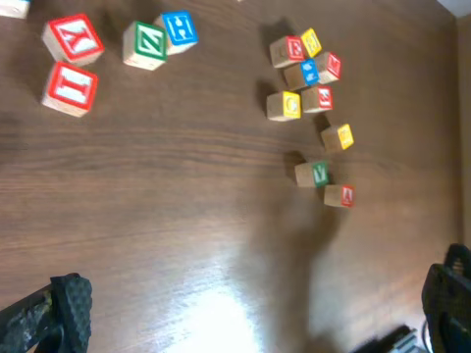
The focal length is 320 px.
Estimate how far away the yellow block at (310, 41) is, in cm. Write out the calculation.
Real size ≈ 3.2 cm
Edges: (306, 31), (316, 53)
Size in the image = √((316 - 306)² + (53 - 31)²) = 24 px
Depth = focal length × real size / size in the image = 320 × 3.2 / 24 = 42.7 cm
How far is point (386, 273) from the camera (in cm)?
59.9
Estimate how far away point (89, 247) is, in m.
0.277
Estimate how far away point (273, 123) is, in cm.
42.1
